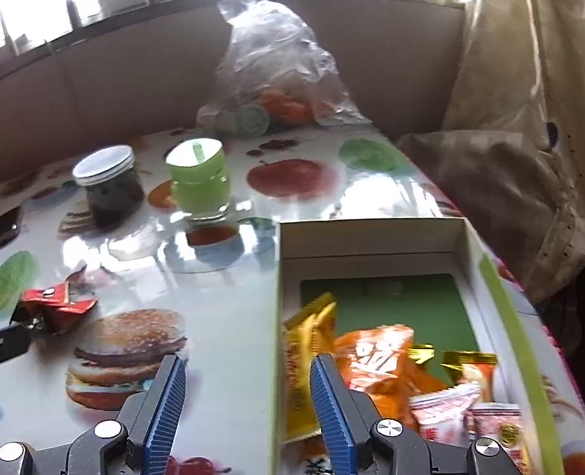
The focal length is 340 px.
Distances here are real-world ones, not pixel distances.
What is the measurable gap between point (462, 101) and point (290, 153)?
1.313ft

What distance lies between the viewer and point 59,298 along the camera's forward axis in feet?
0.766

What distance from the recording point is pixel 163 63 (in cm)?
48.6

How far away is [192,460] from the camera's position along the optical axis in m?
0.148

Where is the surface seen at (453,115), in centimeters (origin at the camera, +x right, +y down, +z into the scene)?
(31.7, -24.2, 57.9)

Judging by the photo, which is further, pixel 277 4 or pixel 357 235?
pixel 277 4

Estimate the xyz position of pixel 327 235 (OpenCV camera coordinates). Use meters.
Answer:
(0.025, -0.002, 0.245)

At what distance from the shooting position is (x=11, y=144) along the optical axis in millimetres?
462

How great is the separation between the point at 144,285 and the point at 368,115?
1.720 feet

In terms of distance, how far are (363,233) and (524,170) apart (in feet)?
1.379

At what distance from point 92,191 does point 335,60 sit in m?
0.456

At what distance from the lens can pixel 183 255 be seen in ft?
0.910

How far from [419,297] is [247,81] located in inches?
13.63

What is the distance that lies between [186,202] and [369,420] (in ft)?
0.867

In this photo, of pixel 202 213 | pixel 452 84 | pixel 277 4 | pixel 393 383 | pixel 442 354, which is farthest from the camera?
pixel 452 84

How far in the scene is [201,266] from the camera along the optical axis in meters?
0.267

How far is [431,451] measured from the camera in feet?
0.233

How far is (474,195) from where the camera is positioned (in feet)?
1.687

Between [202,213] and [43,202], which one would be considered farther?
[43,202]

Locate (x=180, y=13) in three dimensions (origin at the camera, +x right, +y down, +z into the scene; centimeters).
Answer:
(-16.5, -37.6, 44.9)

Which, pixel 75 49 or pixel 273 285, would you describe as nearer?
pixel 273 285

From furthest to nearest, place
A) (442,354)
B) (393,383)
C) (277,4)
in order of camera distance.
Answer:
(277,4) > (442,354) > (393,383)

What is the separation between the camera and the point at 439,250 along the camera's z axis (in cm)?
25.7
